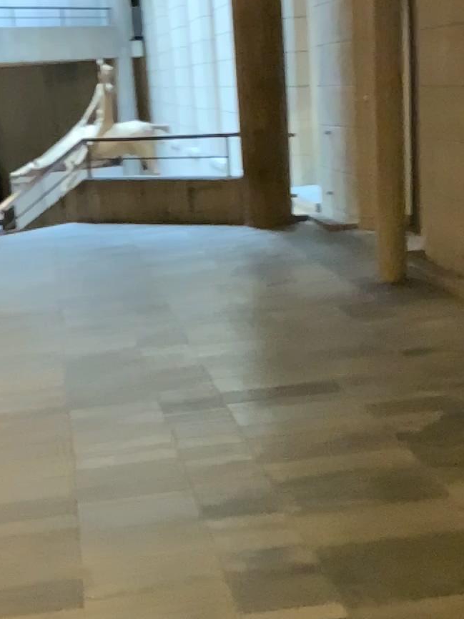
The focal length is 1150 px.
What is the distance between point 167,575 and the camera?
11.7 ft

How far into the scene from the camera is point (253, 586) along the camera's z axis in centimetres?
345

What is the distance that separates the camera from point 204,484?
4351mm

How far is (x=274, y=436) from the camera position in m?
4.84
